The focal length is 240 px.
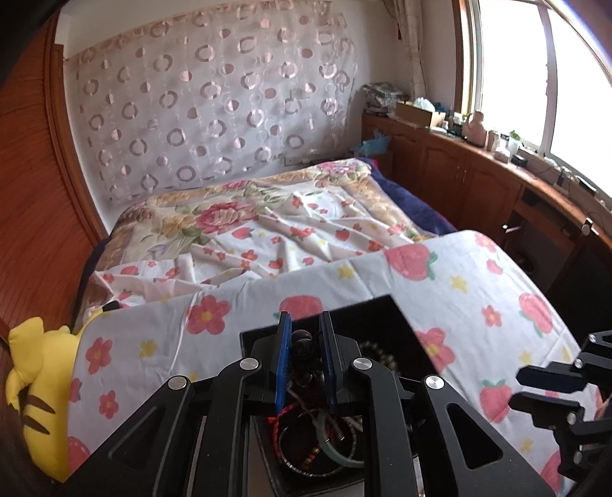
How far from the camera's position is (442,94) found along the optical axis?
1313 millimetres

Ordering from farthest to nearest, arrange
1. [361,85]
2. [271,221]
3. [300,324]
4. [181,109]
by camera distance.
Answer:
[361,85], [181,109], [271,221], [300,324]

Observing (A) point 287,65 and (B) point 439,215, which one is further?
(A) point 287,65

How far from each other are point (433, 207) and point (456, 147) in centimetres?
47.2

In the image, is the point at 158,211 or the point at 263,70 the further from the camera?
the point at 263,70

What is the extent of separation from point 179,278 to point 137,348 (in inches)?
19.25

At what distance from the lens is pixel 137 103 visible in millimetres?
1105

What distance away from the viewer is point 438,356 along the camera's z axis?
0.644 ft

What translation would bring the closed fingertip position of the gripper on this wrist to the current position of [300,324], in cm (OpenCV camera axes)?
(-0.4, 1.4, 4.6)

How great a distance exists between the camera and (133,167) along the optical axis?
140.4cm

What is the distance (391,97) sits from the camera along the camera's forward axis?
5.030 ft

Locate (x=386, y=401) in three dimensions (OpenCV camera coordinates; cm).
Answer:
(2.5, 4.4, 6.0)

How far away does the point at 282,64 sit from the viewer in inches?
52.36

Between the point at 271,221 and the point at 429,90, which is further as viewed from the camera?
the point at 429,90

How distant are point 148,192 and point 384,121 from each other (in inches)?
80.07

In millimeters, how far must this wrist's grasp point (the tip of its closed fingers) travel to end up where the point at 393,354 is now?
103

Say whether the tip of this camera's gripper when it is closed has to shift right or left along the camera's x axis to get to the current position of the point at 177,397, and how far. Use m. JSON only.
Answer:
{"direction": "left", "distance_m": 0.041}

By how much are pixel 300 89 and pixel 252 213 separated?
1.314 m

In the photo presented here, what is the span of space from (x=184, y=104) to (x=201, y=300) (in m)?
1.755

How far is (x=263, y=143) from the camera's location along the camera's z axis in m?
1.736

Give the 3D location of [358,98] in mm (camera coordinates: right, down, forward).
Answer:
(465, -1432, 1690)

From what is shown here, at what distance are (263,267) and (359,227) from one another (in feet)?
1.181

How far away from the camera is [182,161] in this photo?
156.8cm

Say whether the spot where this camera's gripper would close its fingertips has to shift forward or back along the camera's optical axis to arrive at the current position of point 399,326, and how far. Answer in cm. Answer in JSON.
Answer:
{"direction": "forward", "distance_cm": 4.5}

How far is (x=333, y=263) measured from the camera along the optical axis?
0.303 meters

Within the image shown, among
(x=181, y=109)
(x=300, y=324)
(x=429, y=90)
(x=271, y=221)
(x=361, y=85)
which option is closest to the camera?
(x=300, y=324)

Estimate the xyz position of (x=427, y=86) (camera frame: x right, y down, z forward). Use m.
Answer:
(1.044, -1.479, 1.398)
